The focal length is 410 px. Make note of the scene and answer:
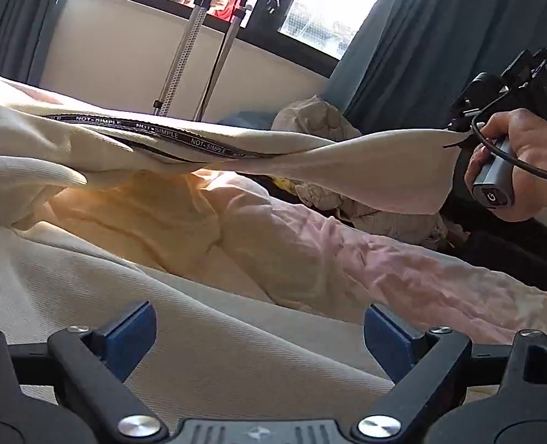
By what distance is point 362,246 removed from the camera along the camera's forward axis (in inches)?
23.26

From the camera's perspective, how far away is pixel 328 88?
64.59 inches

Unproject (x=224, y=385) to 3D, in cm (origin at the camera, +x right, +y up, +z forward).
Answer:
(-2.7, -9.3, 21.9)

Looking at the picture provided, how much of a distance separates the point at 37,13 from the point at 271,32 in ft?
3.320

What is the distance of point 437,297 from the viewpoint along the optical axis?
0.571 m

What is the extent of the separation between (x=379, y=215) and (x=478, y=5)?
46.68 inches

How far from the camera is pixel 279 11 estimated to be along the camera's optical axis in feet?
5.478

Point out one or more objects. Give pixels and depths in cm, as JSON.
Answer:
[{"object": "bed", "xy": [319, 250], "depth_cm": 47.8}]

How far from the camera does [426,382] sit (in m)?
0.076

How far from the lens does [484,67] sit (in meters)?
1.692

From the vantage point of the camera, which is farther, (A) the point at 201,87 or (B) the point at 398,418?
(A) the point at 201,87

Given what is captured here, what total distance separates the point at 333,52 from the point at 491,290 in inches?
57.02

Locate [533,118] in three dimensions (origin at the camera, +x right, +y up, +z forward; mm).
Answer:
(251, 97, 327)

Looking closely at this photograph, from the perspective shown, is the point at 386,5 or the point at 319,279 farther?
the point at 386,5

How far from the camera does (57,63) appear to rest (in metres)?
1.462

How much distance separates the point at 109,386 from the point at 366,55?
168.8cm

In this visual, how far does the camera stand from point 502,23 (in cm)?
160.3

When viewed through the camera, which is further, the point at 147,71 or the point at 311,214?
the point at 147,71
